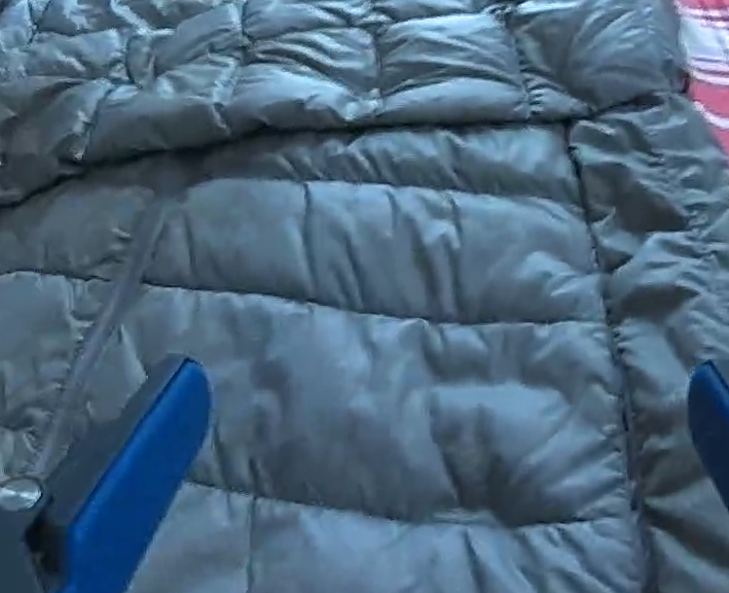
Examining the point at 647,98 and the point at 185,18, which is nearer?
the point at 647,98

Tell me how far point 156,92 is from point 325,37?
0.295ft

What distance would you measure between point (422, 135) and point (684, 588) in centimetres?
18.7

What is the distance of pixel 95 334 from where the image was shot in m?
0.210

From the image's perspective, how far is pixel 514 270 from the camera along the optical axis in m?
0.197

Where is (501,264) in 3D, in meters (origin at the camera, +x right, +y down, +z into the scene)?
(0.043, -0.010, 0.199)

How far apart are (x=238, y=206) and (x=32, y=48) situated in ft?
0.618

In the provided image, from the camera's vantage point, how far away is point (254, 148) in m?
0.256

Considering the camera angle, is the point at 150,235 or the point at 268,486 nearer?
the point at 268,486

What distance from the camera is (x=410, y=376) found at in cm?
18.3

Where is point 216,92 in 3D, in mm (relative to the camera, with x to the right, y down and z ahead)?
(-68, -88, 268)

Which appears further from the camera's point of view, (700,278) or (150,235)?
(150,235)

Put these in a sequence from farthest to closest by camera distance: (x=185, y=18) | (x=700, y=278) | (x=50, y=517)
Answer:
1. (x=185, y=18)
2. (x=700, y=278)
3. (x=50, y=517)

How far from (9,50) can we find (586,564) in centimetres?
37.2

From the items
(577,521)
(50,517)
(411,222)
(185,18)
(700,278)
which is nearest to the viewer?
(50,517)

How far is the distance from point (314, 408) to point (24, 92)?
23.5 cm

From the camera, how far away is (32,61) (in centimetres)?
30.1

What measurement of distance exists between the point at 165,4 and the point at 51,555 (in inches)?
13.80

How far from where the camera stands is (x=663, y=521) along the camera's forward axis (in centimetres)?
13.9

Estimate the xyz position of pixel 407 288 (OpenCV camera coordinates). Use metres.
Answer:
(0.014, -0.002, 0.202)

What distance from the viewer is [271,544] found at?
0.157 m

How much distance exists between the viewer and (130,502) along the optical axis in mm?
88

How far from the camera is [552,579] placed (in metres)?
0.138
